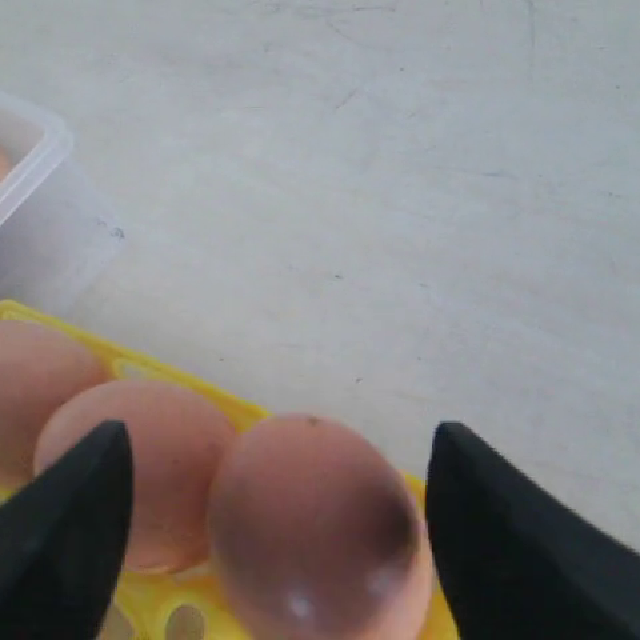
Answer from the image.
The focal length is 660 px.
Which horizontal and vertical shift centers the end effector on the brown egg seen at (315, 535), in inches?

0.2 to the right and 0.1 down

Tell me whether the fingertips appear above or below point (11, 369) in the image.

below

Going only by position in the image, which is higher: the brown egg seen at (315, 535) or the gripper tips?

the gripper tips

